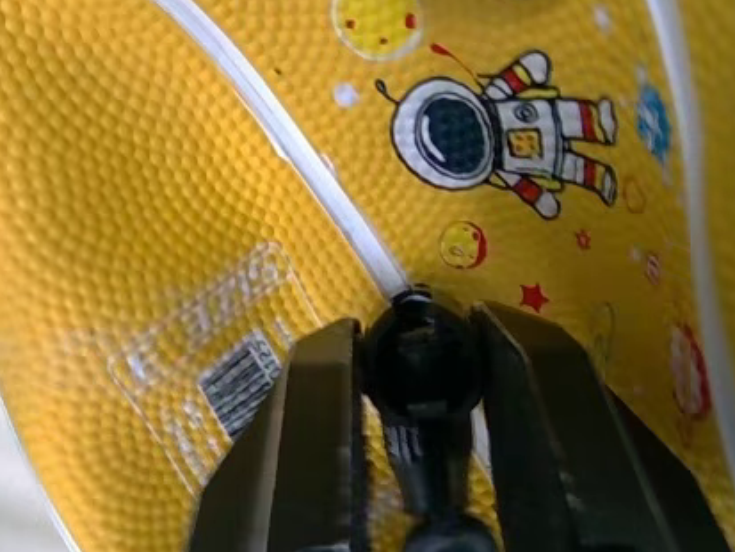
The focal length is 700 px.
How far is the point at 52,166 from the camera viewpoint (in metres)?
0.094

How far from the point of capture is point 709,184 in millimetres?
73

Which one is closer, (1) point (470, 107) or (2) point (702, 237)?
(2) point (702, 237)

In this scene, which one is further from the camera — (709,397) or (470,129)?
(470,129)

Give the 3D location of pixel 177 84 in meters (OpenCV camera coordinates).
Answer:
(-0.027, -0.027, 0.100)

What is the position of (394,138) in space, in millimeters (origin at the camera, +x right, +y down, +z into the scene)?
(4, -20, 104)

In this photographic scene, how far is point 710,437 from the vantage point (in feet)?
0.266

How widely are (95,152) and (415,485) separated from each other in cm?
6.5

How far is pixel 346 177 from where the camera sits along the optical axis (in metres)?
0.107

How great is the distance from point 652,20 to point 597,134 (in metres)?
0.017

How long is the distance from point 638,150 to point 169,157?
6.4 cm

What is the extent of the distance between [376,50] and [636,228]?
1.67 inches

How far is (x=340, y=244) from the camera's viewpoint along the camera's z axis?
0.110 m

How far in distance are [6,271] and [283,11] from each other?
52 mm

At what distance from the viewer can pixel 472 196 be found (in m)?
0.105

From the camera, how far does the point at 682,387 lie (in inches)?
3.30

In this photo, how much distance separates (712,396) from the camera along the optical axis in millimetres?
79

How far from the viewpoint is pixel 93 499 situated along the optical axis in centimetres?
9.9

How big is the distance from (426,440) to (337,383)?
25 millimetres

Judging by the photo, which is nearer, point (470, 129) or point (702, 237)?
point (702, 237)

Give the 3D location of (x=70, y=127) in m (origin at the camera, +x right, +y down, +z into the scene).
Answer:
(-0.041, -0.020, 0.095)
